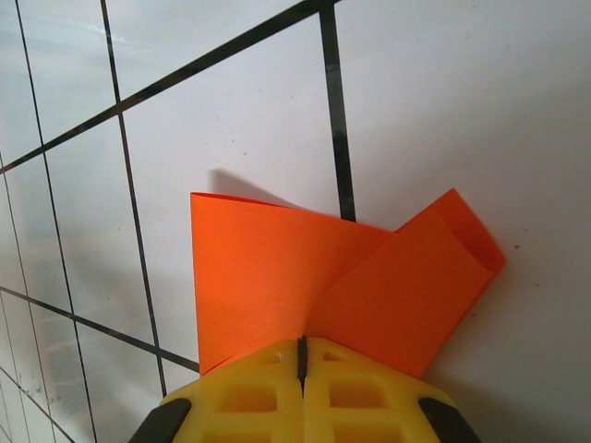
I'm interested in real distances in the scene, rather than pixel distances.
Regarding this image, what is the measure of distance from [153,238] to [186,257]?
0.02 metres

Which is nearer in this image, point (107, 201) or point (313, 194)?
point (313, 194)

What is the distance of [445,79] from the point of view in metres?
0.06

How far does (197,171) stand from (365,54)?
0.211 ft

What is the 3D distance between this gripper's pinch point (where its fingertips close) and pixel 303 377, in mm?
23

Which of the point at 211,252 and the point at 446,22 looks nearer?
the point at 446,22

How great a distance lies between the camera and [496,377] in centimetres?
6.6

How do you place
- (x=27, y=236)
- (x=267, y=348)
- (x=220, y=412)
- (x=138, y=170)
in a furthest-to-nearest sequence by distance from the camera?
(x=27, y=236) → (x=138, y=170) → (x=267, y=348) → (x=220, y=412)

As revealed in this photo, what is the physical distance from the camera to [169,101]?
0.392ft

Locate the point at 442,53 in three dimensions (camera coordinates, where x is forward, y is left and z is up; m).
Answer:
(0.064, -0.026, 0.030)

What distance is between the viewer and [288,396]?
64mm

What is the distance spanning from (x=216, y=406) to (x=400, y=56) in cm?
7.2

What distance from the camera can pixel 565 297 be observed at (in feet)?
0.19

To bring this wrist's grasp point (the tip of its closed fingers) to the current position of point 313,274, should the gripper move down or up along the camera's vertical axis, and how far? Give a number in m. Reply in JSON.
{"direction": "up", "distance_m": 0.023}

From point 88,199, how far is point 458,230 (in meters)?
0.17

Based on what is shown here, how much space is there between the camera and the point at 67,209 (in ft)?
0.64

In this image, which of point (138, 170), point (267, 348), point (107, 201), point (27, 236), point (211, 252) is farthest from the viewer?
point (27, 236)

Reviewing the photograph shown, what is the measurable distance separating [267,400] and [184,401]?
17 mm

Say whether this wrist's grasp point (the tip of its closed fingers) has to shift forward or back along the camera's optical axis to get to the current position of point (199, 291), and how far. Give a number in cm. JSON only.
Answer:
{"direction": "forward", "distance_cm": 2.4}

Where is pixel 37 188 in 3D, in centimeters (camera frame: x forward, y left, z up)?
(22.5, 16.1, 2.3)

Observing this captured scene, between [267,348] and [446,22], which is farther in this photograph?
[267,348]

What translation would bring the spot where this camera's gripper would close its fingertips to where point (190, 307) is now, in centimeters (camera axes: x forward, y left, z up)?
(3.7, 3.9, 0.5)

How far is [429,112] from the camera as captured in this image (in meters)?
0.07

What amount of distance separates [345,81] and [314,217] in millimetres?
30

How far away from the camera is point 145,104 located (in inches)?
5.10

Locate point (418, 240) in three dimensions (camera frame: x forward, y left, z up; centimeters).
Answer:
(7.0, -2.4, -0.3)

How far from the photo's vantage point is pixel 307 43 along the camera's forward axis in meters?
0.08
